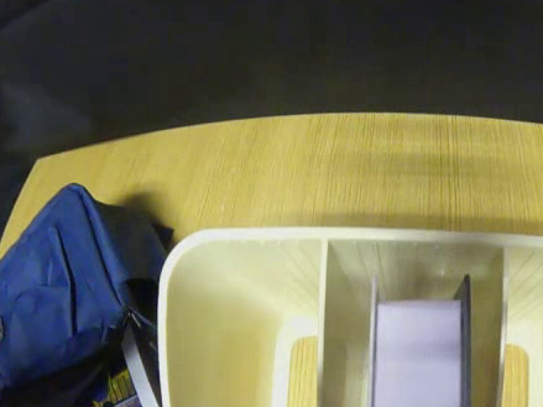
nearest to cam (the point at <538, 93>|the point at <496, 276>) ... The point at <496, 276>
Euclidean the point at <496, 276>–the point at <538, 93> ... 27.9 cm
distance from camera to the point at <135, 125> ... 50.6 cm
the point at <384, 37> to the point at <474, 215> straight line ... 20.8 cm
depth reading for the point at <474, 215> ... 34.2 cm
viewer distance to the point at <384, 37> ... 28.8 cm
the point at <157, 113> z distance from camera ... 46.8 cm
